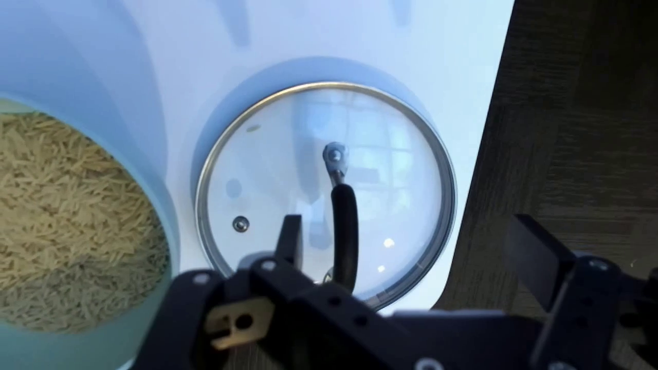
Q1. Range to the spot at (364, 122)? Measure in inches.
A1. 8.8 in

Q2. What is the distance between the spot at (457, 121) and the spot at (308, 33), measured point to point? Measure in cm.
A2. 10.5 cm

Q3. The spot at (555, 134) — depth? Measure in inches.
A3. 36.7 in

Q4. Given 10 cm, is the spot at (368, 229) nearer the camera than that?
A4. no

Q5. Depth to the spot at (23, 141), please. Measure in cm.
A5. 18.0 cm

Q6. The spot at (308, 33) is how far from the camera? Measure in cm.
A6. 21.1 cm

